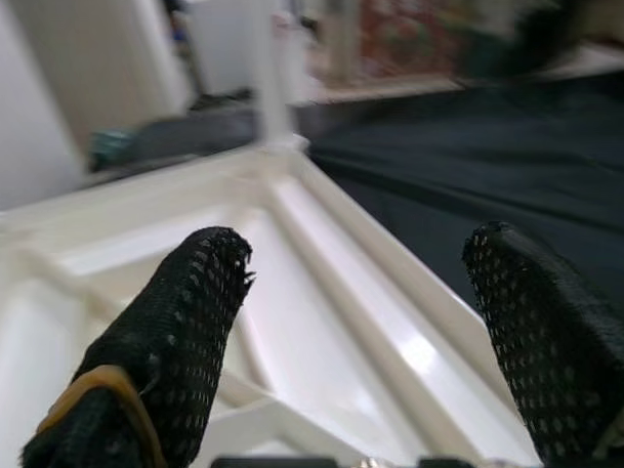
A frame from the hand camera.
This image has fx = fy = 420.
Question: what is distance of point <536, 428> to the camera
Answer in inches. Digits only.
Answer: 2.7

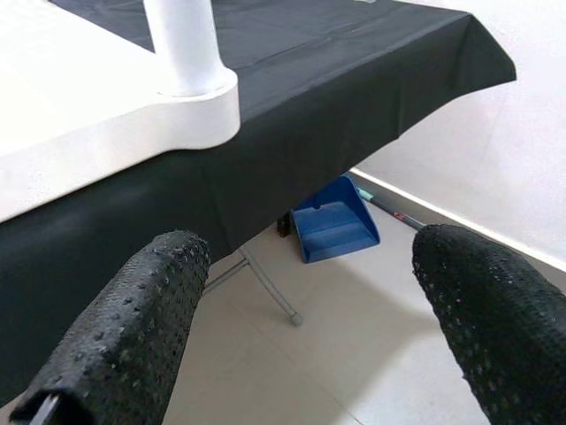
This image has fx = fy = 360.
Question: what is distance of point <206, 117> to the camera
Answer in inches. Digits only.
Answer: 10.0

